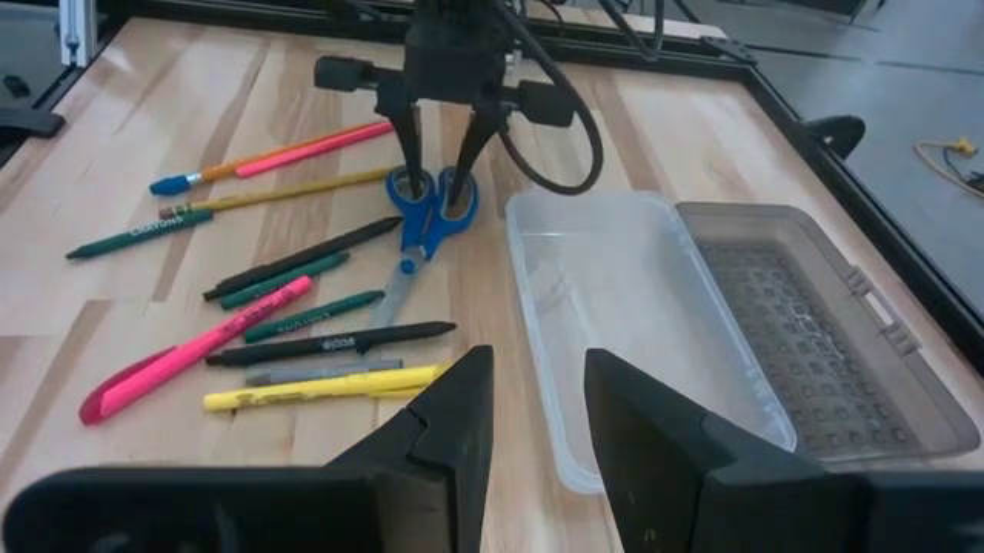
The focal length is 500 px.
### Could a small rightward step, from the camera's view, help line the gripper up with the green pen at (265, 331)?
no

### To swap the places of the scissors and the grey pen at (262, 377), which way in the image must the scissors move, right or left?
left

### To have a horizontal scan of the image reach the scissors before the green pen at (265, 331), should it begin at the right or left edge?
right

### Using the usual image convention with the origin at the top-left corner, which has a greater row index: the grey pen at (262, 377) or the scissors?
the grey pen

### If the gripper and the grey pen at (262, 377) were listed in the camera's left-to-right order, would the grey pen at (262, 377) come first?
yes

